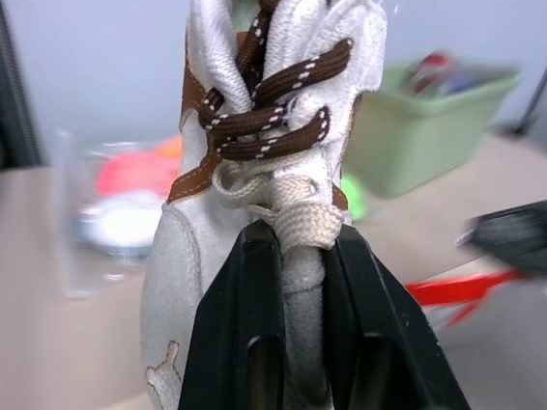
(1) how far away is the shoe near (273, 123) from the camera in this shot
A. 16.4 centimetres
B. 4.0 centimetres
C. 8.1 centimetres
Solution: C. 8.1 centimetres
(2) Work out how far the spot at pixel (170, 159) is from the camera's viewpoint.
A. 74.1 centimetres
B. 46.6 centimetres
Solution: B. 46.6 centimetres
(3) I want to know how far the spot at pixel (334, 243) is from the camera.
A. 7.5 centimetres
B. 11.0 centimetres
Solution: A. 7.5 centimetres
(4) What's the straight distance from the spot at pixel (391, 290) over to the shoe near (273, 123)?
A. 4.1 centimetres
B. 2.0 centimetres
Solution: A. 4.1 centimetres
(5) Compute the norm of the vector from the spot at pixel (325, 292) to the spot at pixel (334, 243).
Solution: 1.0 centimetres
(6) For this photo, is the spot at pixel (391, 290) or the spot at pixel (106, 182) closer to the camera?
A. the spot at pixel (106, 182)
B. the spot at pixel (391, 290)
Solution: B. the spot at pixel (391, 290)
